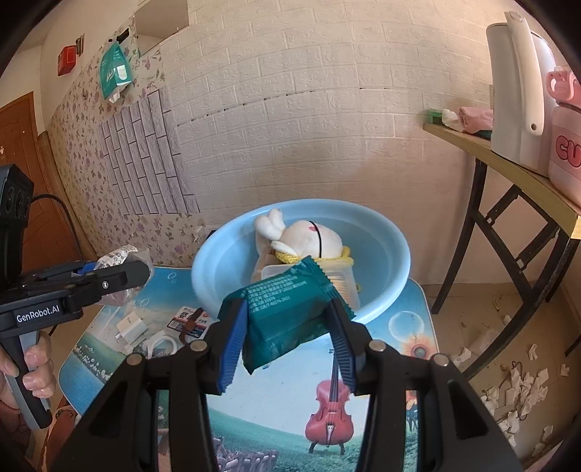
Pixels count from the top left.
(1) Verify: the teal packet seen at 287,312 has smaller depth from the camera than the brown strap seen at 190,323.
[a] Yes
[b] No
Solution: [a]
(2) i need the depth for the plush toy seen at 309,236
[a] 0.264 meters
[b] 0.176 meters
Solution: [a]
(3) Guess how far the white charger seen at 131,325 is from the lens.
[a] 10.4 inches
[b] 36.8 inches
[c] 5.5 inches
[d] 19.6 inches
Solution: [a]
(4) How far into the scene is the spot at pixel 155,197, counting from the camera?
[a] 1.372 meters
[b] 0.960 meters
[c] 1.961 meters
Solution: [b]
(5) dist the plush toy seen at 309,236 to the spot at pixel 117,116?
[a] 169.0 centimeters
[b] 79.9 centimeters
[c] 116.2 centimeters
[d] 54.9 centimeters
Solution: [c]
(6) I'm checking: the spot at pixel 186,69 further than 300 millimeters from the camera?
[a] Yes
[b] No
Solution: [a]
